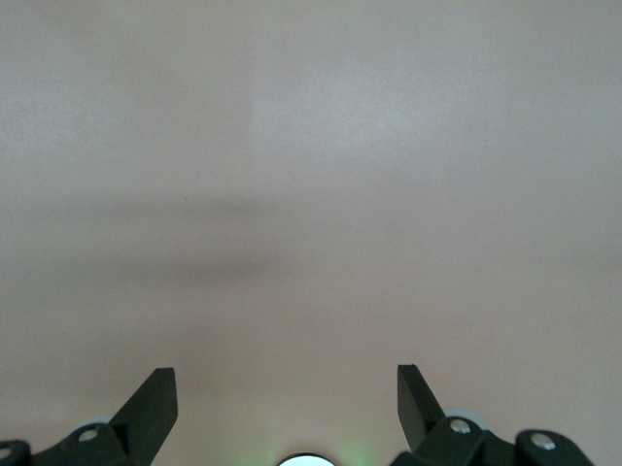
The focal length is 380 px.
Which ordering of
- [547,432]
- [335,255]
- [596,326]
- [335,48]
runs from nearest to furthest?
[547,432]
[335,48]
[335,255]
[596,326]

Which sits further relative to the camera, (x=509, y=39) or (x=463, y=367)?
(x=463, y=367)

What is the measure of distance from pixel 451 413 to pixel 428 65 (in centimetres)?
61.9

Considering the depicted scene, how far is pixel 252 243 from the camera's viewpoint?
0.62 meters

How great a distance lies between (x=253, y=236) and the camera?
62.0 cm

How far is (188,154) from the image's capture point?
1.929ft

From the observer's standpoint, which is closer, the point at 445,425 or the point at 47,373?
the point at 445,425

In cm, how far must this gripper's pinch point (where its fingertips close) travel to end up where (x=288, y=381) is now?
55.6

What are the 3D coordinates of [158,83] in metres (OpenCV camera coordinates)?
(-0.233, -0.229, 0.564)

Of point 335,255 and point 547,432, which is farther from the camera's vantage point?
point 335,255

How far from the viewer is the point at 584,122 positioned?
23.63 inches

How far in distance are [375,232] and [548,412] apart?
49.7 cm

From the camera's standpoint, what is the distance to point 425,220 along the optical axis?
625mm

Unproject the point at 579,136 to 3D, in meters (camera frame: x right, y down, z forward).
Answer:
(0.433, -0.160, 0.605)

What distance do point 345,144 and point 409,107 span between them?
0.376 feet

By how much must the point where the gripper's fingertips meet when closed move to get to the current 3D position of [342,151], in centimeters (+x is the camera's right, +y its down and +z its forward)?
(5.7, -19.1, 43.1)

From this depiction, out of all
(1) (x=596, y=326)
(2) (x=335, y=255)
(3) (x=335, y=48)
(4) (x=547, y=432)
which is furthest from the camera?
(1) (x=596, y=326)

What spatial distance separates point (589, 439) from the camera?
0.73m

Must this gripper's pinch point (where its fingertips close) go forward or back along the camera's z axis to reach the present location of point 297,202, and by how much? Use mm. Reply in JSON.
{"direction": "forward", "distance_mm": 446}

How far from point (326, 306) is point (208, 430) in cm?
32.8

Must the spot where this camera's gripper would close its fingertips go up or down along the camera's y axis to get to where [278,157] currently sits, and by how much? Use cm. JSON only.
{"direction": "up", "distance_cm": 18.1}

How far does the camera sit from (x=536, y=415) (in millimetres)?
715

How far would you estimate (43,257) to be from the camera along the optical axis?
2.010 feet

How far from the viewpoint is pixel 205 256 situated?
0.62 meters

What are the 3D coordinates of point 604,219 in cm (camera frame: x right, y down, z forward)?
(49.6, -2.5, 63.6)

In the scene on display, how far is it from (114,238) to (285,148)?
0.32 m

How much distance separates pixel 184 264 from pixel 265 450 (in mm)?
392
